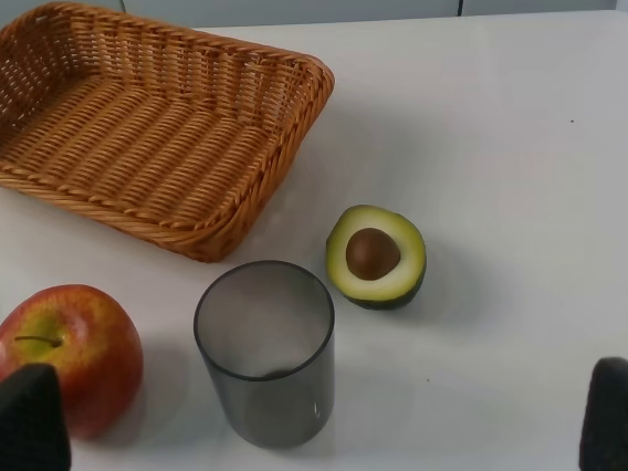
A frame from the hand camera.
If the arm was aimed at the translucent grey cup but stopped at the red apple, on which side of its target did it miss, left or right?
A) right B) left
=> B)
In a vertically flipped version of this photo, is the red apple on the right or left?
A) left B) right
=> A)
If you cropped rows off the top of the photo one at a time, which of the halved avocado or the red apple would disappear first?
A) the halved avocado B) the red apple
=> A)
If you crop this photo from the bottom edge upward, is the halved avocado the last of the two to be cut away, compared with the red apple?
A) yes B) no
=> A)
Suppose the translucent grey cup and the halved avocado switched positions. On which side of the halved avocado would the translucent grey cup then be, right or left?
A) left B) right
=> B)
